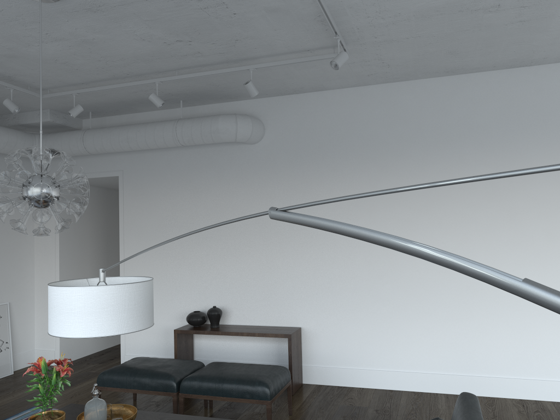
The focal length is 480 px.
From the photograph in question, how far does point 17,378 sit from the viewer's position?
230 inches

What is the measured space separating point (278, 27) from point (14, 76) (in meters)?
2.71

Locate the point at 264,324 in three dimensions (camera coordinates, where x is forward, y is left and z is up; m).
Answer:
(5.50, 0.18, -1.30)

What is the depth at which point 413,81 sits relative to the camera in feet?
16.7

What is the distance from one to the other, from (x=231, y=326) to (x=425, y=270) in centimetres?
222

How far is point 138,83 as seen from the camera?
15.5 ft

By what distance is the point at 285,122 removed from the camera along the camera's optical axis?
552 cm

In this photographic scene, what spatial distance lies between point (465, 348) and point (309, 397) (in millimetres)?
1628

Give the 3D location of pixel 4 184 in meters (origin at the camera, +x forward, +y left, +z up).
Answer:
(2.73, 1.55, 0.15)

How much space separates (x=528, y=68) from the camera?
187 inches

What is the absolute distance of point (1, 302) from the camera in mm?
6021

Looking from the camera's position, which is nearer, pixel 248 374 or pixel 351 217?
pixel 248 374

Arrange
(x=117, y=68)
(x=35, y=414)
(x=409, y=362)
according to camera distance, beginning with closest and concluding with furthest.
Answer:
(x=35, y=414), (x=117, y=68), (x=409, y=362)

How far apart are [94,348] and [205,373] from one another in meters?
3.54

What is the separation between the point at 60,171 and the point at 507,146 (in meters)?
4.05

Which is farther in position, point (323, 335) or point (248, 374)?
point (323, 335)

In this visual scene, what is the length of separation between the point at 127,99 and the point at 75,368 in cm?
346

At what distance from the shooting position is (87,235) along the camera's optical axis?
696 centimetres

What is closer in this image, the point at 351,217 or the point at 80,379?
the point at 351,217

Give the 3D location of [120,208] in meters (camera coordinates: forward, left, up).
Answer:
(6.16, 2.02, 0.02)

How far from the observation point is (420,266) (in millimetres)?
5004

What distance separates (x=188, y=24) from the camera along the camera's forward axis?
3615 mm

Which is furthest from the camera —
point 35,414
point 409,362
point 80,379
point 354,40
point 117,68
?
point 80,379
